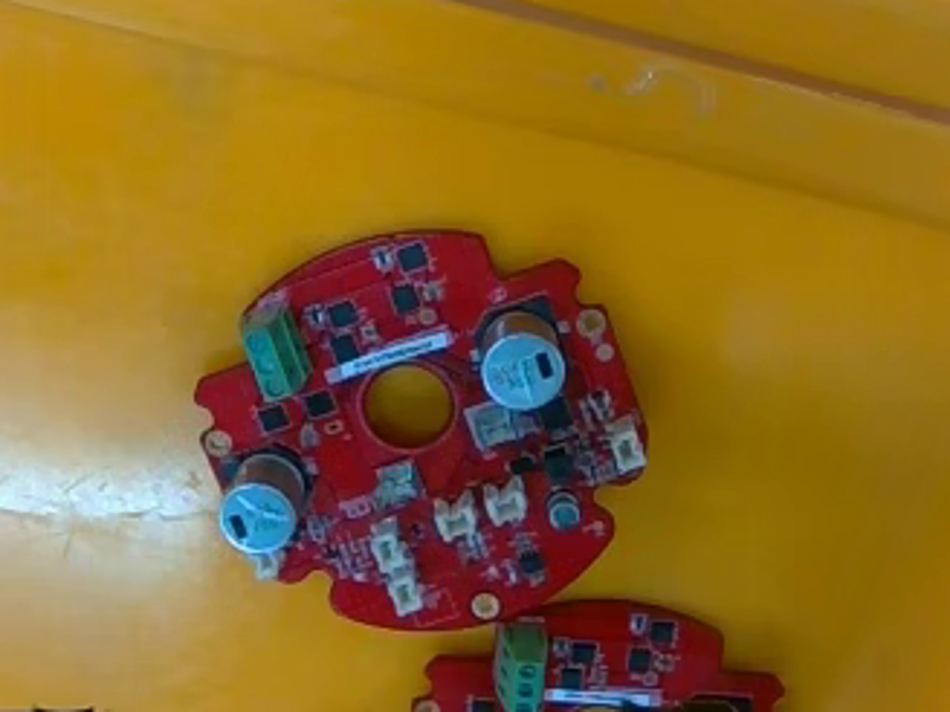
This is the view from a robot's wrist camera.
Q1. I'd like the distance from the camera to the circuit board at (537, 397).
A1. It's 22.2 cm away.

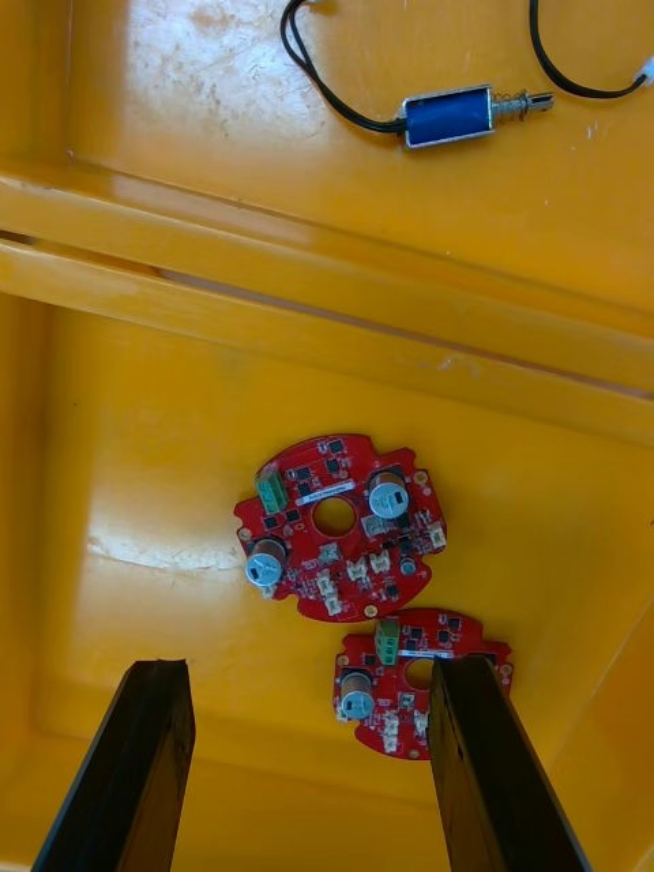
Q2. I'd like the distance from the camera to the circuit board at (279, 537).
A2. It's 24.7 cm away.

